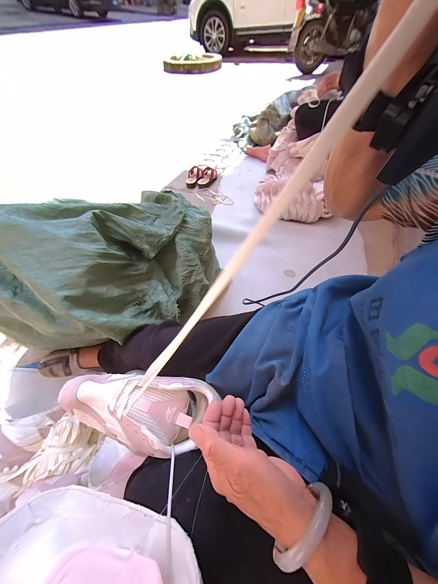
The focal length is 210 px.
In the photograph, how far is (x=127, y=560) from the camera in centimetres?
20.9

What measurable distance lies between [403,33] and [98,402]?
430mm

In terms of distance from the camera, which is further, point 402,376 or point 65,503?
point 65,503

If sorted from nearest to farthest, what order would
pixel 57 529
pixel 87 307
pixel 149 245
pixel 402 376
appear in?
pixel 402 376
pixel 57 529
pixel 87 307
pixel 149 245

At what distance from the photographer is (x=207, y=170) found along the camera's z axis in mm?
1496

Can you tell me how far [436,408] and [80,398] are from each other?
413mm

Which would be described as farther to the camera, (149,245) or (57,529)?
(149,245)

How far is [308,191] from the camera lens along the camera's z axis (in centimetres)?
108.1

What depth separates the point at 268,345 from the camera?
1.094 ft

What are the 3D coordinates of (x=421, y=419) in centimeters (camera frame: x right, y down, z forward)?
(17.0, 10.7, 17.5)

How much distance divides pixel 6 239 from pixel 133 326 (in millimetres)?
294

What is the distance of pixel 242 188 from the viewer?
4.669 feet

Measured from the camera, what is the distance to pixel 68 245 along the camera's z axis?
1.373 feet

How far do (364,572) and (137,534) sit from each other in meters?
0.21

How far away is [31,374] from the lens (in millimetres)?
696

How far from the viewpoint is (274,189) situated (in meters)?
1.09

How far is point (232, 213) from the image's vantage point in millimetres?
1237

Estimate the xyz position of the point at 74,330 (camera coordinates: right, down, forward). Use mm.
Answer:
(-319, 85, 457)

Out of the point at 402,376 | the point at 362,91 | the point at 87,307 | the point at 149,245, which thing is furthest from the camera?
the point at 149,245

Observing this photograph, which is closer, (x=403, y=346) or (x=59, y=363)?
(x=403, y=346)

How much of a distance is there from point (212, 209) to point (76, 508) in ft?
4.21

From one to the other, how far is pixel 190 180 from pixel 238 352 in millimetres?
1428

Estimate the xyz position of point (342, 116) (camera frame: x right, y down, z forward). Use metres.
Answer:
(0.054, -0.077, 0.091)
